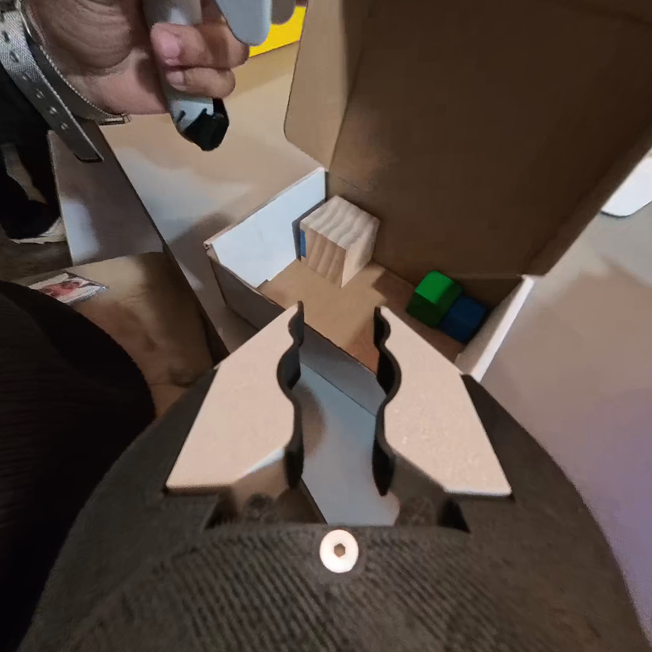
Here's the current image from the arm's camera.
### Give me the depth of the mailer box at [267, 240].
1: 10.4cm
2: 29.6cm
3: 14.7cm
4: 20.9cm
4

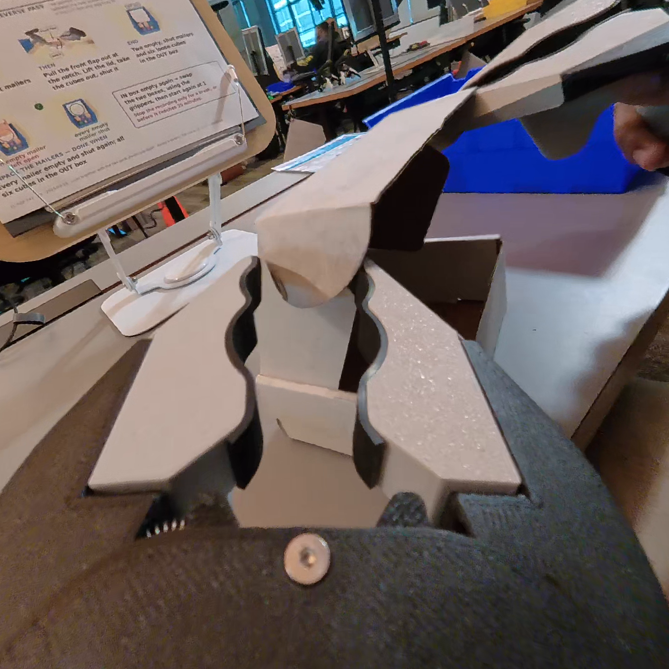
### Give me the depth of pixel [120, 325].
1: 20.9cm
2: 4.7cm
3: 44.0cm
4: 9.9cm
3

